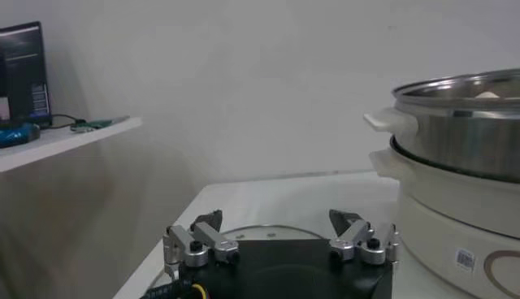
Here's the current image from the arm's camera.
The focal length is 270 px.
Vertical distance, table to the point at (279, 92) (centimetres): 22
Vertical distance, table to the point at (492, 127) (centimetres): 20
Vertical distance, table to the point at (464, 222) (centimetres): 9
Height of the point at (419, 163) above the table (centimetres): 15
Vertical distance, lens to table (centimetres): 27
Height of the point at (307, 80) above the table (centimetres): 24
